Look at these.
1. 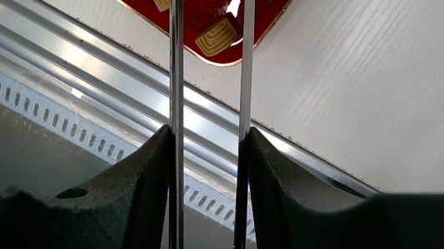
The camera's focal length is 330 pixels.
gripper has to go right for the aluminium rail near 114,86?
no
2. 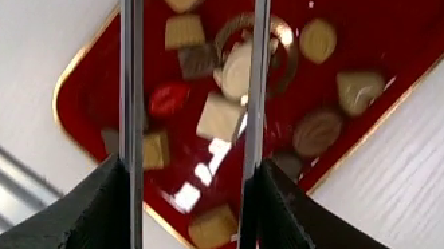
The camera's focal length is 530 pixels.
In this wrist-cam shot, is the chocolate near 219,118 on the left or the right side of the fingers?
right
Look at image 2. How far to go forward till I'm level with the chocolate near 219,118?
4.8in
